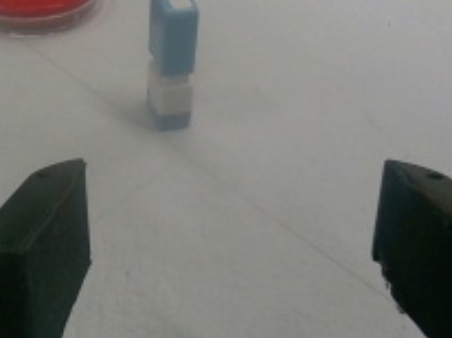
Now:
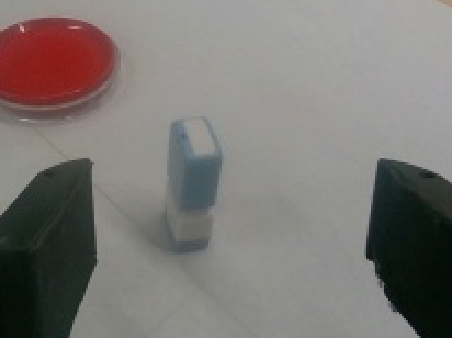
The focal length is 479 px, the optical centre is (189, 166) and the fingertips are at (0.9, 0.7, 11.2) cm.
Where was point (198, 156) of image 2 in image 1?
[175, 11]
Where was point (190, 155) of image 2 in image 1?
[168, 9]
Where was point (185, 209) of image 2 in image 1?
[165, 75]
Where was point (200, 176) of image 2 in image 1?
[178, 33]
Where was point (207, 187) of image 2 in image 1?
[185, 48]
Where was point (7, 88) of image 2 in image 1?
out of view
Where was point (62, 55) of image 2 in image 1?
out of view
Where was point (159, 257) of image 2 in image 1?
[143, 134]
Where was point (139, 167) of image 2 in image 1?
[122, 70]
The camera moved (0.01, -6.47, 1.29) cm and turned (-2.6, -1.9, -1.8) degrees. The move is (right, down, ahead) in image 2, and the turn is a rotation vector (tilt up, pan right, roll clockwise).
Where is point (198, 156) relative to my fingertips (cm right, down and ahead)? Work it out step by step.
In image 1: (175, 11)
Lens distortion: small
Without the rotation = (175, 11) rotated by (2.6, 1.9, 1.8) degrees = (196, -13)
Disparity in y = -13 - 156 = -169 px
Pixels from centre = -13 - 166 = -179 px
Depth = (focal length * move down - pixels from centre * move ahead) / disparity = (479 * (-6.47) - (-179) * 1.29) / (-169) = (-3099.13 - (-230.91)) / (-169) = -2868.22 / (-169) = 17.0 cm
Right of the camera = (x - centre x) * depth / focal length = (198 - 189) * 17.0 / 479 = 0.3 cm
Down from the camera = (y - centre y) * depth / focal length = (156 - 166) * 17.0 / 479 = -0.4 cm
From the fingertips = (right, down, depth) - fingertips = (0.3, -0.4, 17.0) - (0.9, 0.7, 11.2) = (-0.6, -1.1, 5.8) cm
Between the fingers? no
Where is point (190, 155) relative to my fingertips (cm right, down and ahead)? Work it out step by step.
In image 1: (168, 9)
Lens distortion: small
Without the rotation = (168, 9) rotated by (2.6, 1.9, 1.8) degrees = (189, -16)
Disparity in y = -16 - 155 = -171 px
Pixels from centre = -16 - 166 = -182 px
Depth = (focal length * move down - pixels from centre * move ahead) / disparity = (479 * (-6.47) - (-182) * 1.29) / (-171) = (-3099.13 - (-234.78)) / (-171) = -2864.35 / (-171) = 16.8 cm
Right of the camera = (x - centre x) * depth / focal length = (190 - 189) * 16.8 / 479 = 0.0 cm
Down from the camera = (y - centre y) * depth / focal length = (155 - 166) * 16.8 / 479 = -0.4 cm
From the fingertips = (right, down, depth) - fingertips = (0.0, -0.4, 16.8) - (0.9, 0.7, 11.2) = (-0.9, -1.1, 5.6) cm
Between the fingers? no
